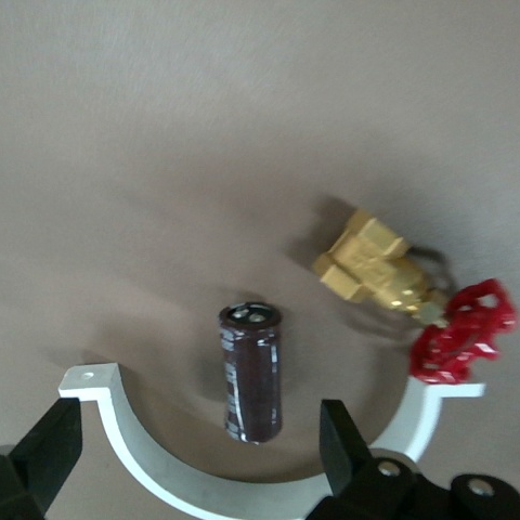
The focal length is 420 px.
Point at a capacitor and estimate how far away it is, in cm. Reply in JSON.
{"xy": [250, 333], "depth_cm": 18.5}
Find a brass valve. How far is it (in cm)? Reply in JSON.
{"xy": [366, 264], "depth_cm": 17.5}
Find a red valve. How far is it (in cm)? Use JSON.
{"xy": [443, 352], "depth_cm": 16.6}
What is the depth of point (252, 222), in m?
0.195
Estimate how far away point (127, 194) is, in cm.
19.5
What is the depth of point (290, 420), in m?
0.227
